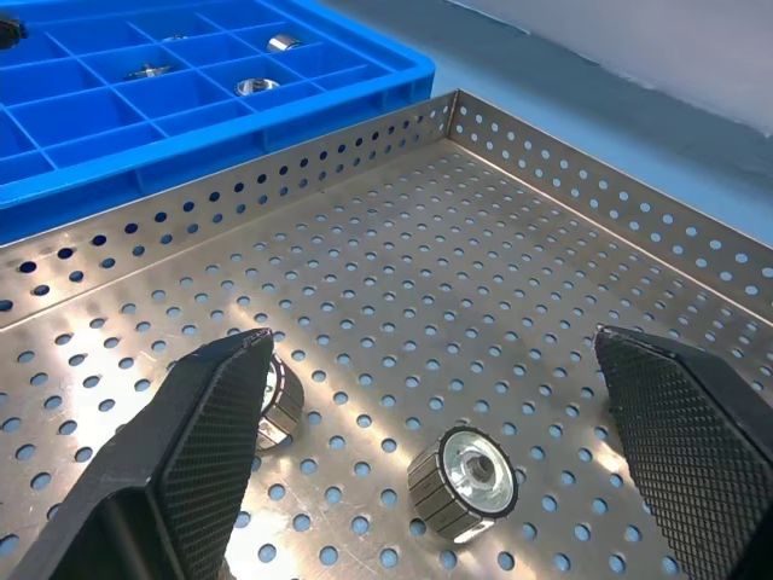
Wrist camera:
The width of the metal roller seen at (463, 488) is four centimetres.
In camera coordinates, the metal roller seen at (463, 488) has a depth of seventeen centimetres.
